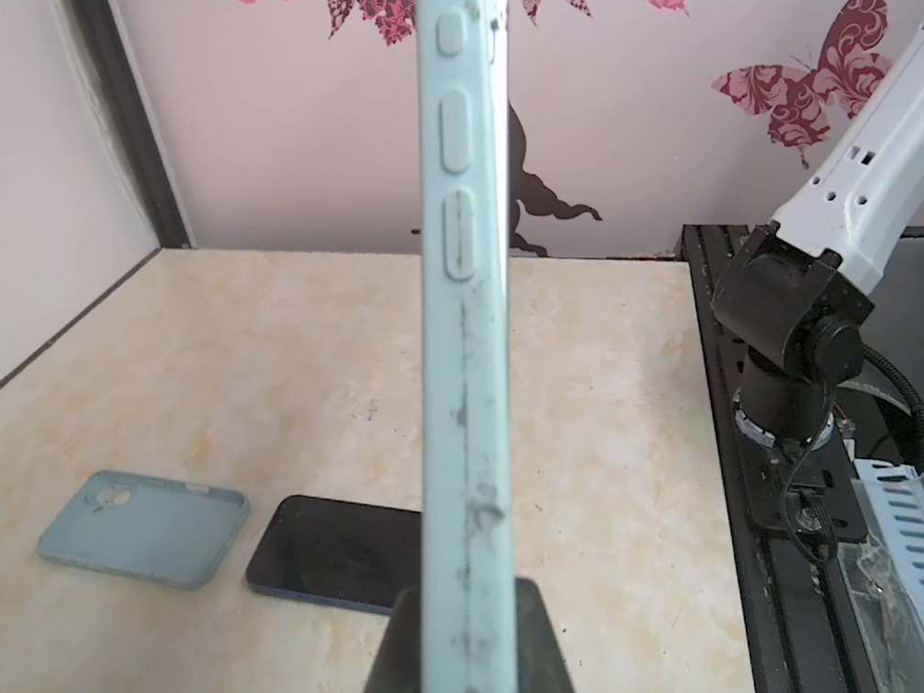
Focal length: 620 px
Can I get the width of the pale blue case at (156, 529)?
A: 25.4 centimetres B: 7.8 centimetres C: 45.8 centimetres D: 14.0 centimetres
Answer: B
The bare dark phone — depth?
A: 43.5 centimetres B: 69.4 centimetres C: 110.9 centimetres
Answer: A
